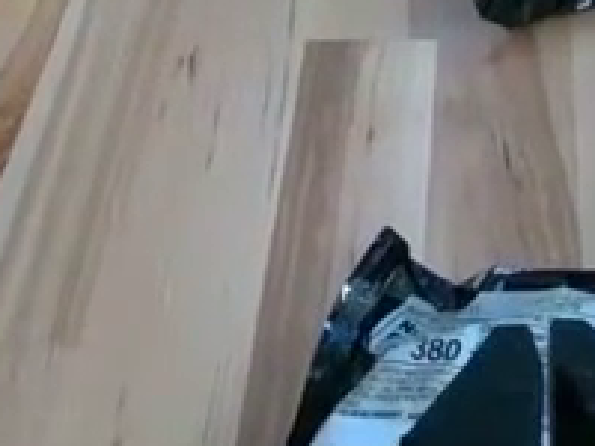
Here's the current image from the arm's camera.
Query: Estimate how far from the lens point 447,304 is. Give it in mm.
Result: 250 millimeters
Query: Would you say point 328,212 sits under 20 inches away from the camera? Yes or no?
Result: yes
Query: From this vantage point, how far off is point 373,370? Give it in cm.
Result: 23 centimeters
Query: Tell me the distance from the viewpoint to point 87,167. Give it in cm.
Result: 31 centimeters
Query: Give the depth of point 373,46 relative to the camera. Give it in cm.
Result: 32 centimeters
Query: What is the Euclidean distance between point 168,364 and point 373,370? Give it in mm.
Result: 66 millimeters
